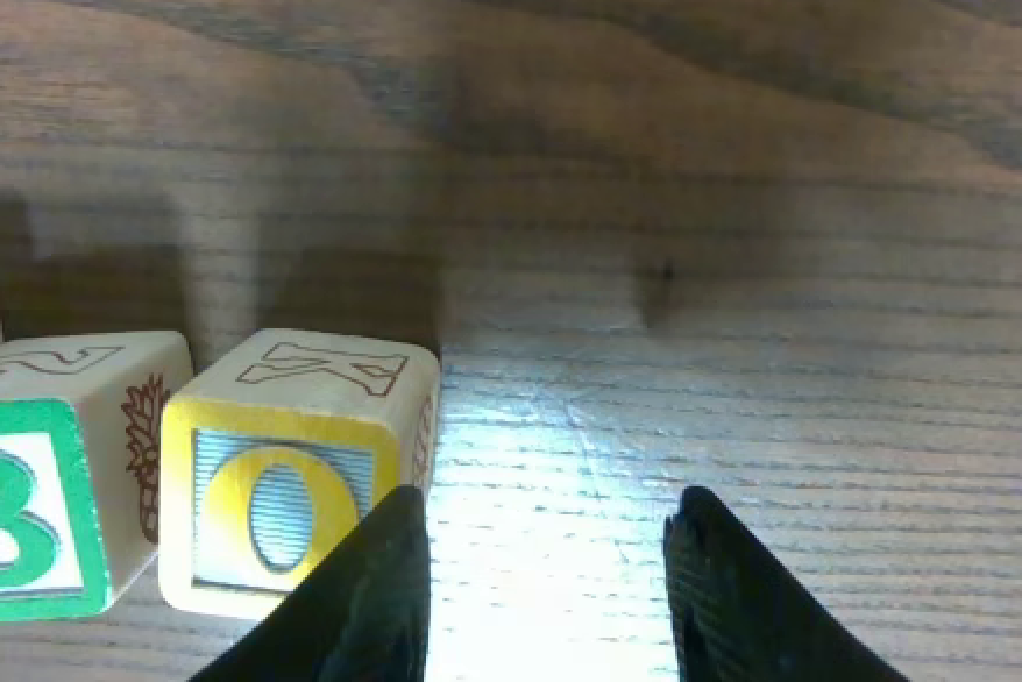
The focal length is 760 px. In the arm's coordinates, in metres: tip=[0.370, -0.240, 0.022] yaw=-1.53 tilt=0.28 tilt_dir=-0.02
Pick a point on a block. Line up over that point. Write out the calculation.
Block: at (5, 450)
Spot straight below the gripper: (532, 437)
Error right in the image ≈ -0.066 m
Error up in the image ≈ 0.011 m
Image right, in the arm's axes = (cos(yaw), sin(yaw)) = (cos(-1.53), sin(-1.53)) = (0.041, -0.999)
Image up, in the arm's axes = (-sin(yaw), cos(yaw)) = (0.999, 0.041)
Move = error right · image right + error up · image up = -0.066 · (0.041, -0.999) + 0.011 · (0.999, 0.041) = (0.008, 0.066) m
New position = tip + move = (0.370, -0.240) + (0.008, 0.066) = (0.378, -0.174) m
Distance to move = √(0.008² + 0.066²) = 0.066 m
Lined up already (within 0.02 m)? 0.066 ≥ 0.02, so no
